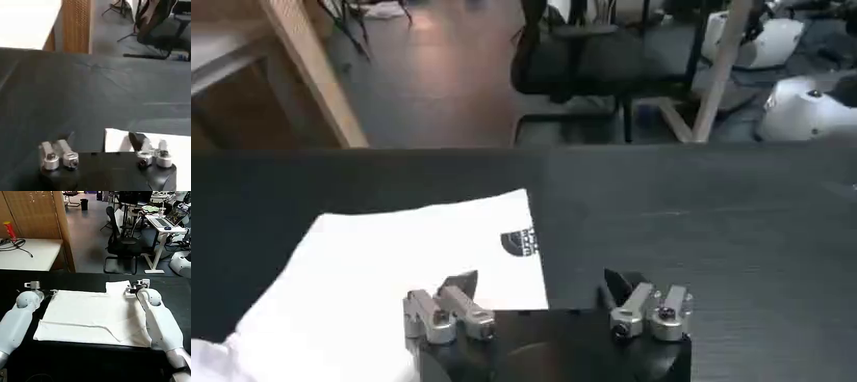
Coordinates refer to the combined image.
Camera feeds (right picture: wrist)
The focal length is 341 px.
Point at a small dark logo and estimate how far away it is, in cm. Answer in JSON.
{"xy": [516, 242], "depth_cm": 26.0}
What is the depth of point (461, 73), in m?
2.639
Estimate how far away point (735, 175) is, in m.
0.298
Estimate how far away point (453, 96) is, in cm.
236.3
